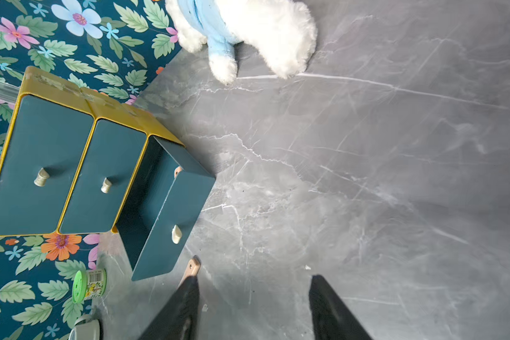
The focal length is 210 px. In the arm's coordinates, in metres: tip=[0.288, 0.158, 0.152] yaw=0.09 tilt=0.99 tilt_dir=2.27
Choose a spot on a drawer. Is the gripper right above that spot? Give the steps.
Drawer: at (118, 142)
Going straight down, the gripper lands at: (349, 260)
Gap right in the image ≈ -0.284 m
Gap up in the image ≈ 0.146 m
Image right, in the arm's axes = (cos(yaw), sin(yaw)) = (cos(0.09), sin(0.09)) = (0.996, 0.090)
Image up, in the arm's axes = (-sin(yaw), cos(yaw)) = (-0.090, 0.996)
Move = gap right × image right + gap up × image up = -0.284 × (0.996, 0.090) + 0.146 × (-0.090, 0.996) = (-0.296, 0.120) m
New position = tip + move = (0.288, 0.158) + (-0.296, 0.120) = (-0.008, 0.278) m
Length of the move = √((-0.296)² + 0.120²) = 0.319 m
Lined up (within 0.02 m)? 0.319 ≥ 0.02, so no
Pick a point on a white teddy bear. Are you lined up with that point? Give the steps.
White teddy bear: at (220, 14)
Going straight down, the gripper lands at: (349, 260)
Gap right in the image ≈ -0.103 m
Gap up in the image ≈ 0.283 m
Image right, in the arm's axes = (cos(yaw), sin(yaw)) = (cos(0.09), sin(0.09)) = (0.996, 0.090)
Image up, in the arm's axes = (-sin(yaw), cos(yaw)) = (-0.090, 0.996)
Move = gap right × image right + gap up × image up = -0.103 × (0.996, 0.090) + 0.283 × (-0.090, 0.996) = (-0.128, 0.273) m
New position = tip + move = (0.288, 0.158) + (-0.128, 0.273) = (0.160, 0.431) m
Length of the move = √((-0.128)² + 0.273²) = 0.302 m
Lined up (within 0.02 m)? 0.302 ≥ 0.02, so no
